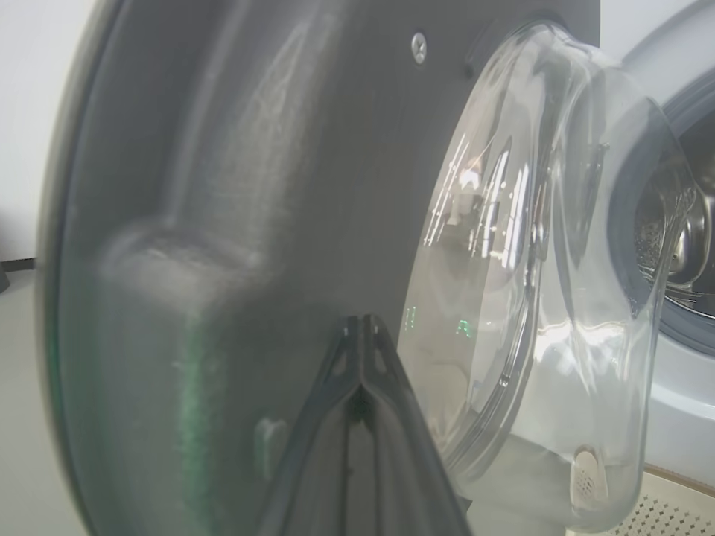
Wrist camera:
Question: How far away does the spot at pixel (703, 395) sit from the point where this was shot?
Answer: Approx. 393 millimetres

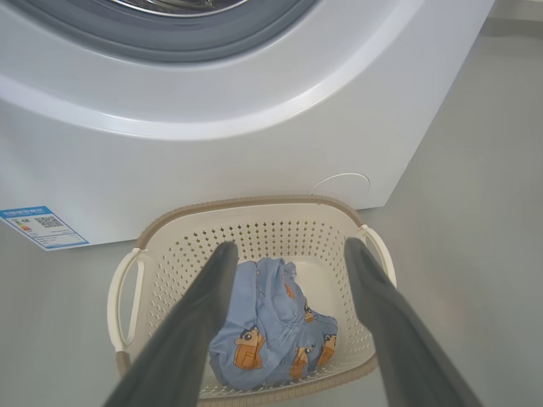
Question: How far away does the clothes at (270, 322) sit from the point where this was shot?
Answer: Approx. 293 millimetres

